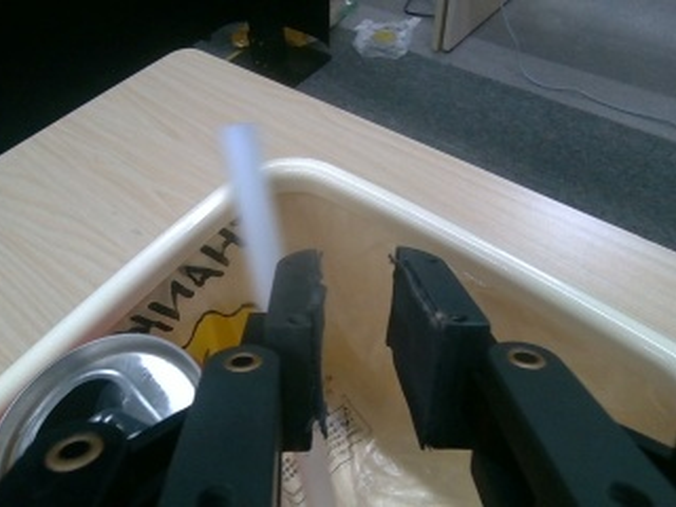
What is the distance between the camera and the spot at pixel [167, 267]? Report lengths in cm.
Around 14.4 centimetres.
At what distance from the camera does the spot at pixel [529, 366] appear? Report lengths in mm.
It's about 70 millimetres away.
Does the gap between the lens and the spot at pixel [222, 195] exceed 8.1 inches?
No
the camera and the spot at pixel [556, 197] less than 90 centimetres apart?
No
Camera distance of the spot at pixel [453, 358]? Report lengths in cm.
7.5 centimetres or so.
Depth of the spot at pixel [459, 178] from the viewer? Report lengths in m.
It's about 0.362 metres away.
